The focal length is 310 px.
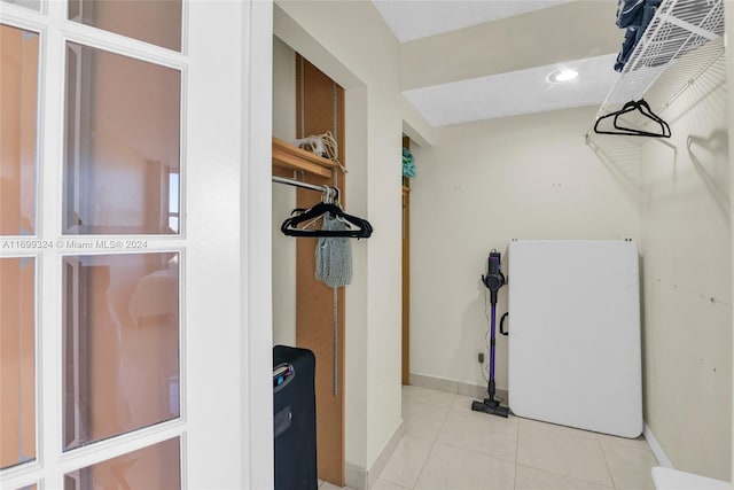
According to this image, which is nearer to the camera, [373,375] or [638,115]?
[373,375]

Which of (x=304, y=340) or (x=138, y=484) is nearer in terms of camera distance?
(x=138, y=484)

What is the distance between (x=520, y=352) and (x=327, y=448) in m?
1.66

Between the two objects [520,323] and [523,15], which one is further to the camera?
[520,323]

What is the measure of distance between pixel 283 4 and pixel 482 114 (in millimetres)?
1973

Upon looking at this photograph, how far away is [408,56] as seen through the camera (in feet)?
7.25

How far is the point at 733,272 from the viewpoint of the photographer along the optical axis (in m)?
0.65

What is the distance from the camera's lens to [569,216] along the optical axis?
254cm

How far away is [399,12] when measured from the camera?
1913 mm

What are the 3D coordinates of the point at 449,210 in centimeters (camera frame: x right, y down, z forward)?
(78, -33, 294)

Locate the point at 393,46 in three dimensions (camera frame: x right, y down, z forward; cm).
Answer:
(19, -136, 213)

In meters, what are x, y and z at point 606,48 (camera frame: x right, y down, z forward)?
(1.37, -1.13, 1.78)

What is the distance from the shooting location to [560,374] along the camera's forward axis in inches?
94.2

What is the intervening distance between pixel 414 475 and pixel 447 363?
1198 millimetres

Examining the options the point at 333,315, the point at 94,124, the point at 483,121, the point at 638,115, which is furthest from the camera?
the point at 483,121

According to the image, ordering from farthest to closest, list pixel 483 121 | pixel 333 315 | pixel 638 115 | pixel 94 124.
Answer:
pixel 483 121, pixel 638 115, pixel 333 315, pixel 94 124

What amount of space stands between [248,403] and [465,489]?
1.68 m

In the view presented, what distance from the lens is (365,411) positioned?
1.75 m

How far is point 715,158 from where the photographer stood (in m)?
1.38

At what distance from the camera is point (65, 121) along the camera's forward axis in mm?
587

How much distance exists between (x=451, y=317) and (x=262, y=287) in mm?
2485

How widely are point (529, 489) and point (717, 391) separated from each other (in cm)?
105

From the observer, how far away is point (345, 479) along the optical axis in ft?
5.86
